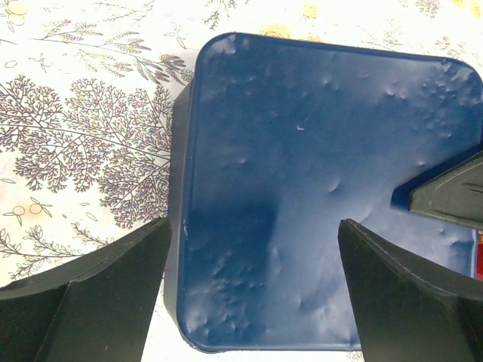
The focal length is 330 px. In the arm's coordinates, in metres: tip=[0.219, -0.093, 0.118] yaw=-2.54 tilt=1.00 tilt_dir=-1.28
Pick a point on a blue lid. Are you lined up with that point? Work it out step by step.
Blue lid: at (321, 122)
Spot straight below the gripper: (228, 221)
Offset right in the picture ≈ 0.050 m
Offset up in the picture ≈ 0.057 m
Picture right, in the arm's axes = (cos(yaw), sin(yaw)) = (cos(-2.54), sin(-2.54)) = (-0.824, -0.566)
Picture up, in the arm's axes = (-sin(yaw), cos(yaw)) = (0.566, -0.824)
Move = offset right × picture right + offset up × picture up = 0.050 × (-0.824, -0.566) + 0.057 × (0.566, -0.824) = (-0.009, -0.075) m
Goal = tip + move = (0.219, -0.093) + (-0.009, -0.075) = (0.210, -0.168) m
Distance to move = √((-0.009)² + (-0.075)²) = 0.076 m
Lined up (within 0.02 m)? 0.076 ≥ 0.02, so no
